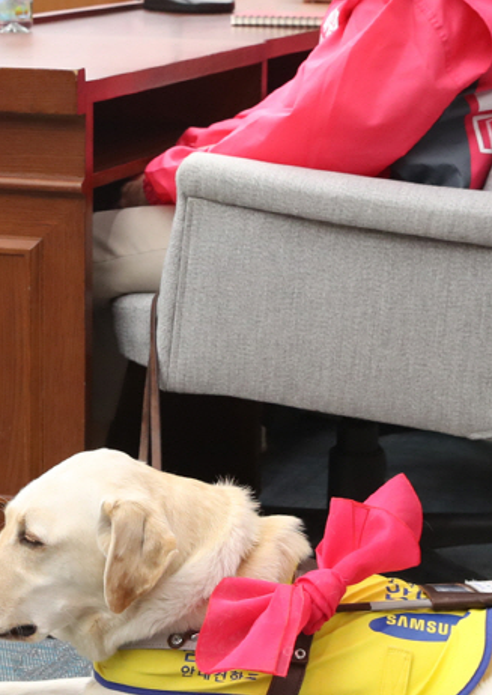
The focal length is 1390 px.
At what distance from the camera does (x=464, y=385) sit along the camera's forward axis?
5.47 feet

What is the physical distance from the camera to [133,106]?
2574mm

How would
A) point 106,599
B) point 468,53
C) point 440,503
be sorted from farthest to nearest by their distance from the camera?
point 440,503, point 468,53, point 106,599

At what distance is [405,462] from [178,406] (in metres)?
0.59

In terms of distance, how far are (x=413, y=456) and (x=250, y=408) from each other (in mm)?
578

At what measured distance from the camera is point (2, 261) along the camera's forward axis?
71.9 inches

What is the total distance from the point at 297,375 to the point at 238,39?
31.5 inches

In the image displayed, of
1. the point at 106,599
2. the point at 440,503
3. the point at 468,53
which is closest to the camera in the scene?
the point at 106,599

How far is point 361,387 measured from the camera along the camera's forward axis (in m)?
1.71

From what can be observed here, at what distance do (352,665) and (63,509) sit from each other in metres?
0.33

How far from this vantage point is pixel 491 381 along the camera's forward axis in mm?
1656

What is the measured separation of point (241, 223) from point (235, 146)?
11 centimetres

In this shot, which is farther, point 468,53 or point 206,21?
point 206,21

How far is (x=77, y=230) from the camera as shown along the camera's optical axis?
1.79 metres

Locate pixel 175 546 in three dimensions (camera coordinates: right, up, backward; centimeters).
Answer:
(-7, -20, -142)

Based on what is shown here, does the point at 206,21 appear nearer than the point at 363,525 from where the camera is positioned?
No

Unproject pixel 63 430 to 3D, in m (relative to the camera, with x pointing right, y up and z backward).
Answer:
(-0.24, -0.11, -1.84)

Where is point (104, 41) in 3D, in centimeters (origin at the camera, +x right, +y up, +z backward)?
(-22, 48, -217)

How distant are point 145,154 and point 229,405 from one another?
0.41 meters

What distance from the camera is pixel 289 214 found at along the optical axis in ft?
5.54

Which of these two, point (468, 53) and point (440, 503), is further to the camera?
point (440, 503)

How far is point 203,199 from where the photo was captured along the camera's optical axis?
1726 mm

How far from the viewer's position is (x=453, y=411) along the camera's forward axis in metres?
1.68
